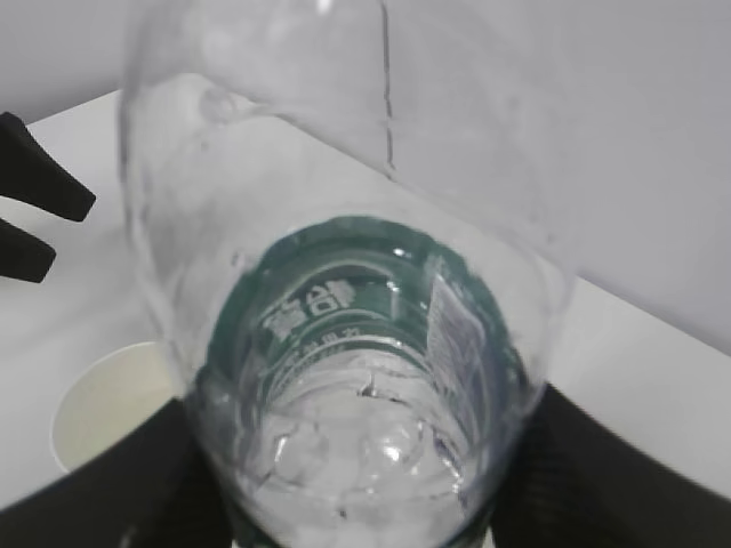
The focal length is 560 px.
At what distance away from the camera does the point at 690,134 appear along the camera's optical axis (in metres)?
0.300

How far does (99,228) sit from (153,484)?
50.0 cm

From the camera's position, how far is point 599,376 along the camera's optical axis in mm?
349

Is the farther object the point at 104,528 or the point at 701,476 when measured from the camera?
the point at 701,476

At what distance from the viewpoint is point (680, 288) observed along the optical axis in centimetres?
36.0

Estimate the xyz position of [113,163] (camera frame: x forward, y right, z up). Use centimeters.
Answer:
(60.3, -27.2, 9.6)

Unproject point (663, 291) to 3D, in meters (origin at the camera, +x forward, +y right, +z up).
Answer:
(0.372, 0.194, -0.025)

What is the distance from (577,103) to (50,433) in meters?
0.329

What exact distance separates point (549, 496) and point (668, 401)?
0.997 ft

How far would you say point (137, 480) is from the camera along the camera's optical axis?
6.9 centimetres

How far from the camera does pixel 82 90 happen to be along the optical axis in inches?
28.23

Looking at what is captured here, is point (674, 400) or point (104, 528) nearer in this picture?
point (104, 528)

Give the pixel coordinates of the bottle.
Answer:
[354,341]

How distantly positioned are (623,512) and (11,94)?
31.19 inches

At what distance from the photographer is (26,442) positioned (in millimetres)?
351

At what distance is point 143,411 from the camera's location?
29.8 cm

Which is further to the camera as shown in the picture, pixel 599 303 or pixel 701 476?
pixel 599 303

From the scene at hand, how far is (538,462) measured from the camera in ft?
0.261
